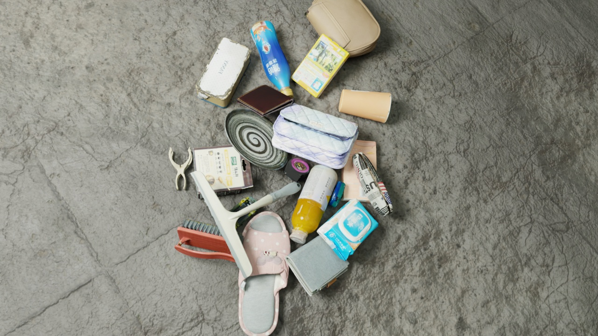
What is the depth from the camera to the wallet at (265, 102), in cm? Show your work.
Edges: (237, 99), (293, 101)
Real size across the view ≈ 13.8 cm
Size in pixels = √((293 − 237)² + (101 − 99)²) = 56 px
Focal length ≈ 430 px
Depth = focal length × real size / size in pixels = 430 × 13.8 / 56 = 106.0 cm
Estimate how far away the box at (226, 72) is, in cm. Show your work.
Edges: (239, 43), (209, 102)
Real size across the view ≈ 16.8 cm
Size in pixels = √((239 − 209)² + (102 − 43)²) = 66 px
Depth = focal length × real size / size in pixels = 430 × 16.8 / 66 = 109.5 cm
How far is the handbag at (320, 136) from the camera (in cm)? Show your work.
Edges: (274, 122), (351, 148)
Real size across the view ≈ 19.5 cm
Size in pixels = √((351 − 274)² + (148 − 122)²) = 81 px
Depth = focal length × real size / size in pixels = 430 × 19.5 / 81 = 103.5 cm
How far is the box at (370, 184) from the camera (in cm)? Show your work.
Edges: (356, 153), (387, 215)
Real size across the view ≈ 16.3 cm
Size in pixels = √((387 − 356)² + (215 − 153)²) = 69 px
Depth = focal length × real size / size in pixels = 430 × 16.3 / 69 = 101.6 cm
